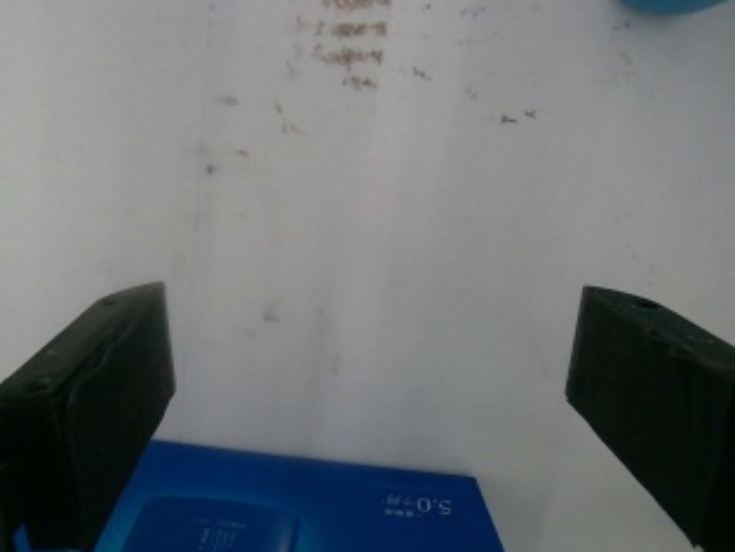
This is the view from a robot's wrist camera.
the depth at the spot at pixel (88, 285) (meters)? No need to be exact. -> About 0.24 meters.
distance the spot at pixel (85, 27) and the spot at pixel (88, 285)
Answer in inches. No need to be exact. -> About 5 inches, straight-line.
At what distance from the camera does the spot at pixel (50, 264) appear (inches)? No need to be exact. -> The depth is 9 inches.
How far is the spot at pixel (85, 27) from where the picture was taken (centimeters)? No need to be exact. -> 21 centimeters from the camera.
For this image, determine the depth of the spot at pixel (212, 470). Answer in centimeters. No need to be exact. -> 25 centimeters, roughly.
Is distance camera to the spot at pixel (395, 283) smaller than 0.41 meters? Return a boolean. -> true
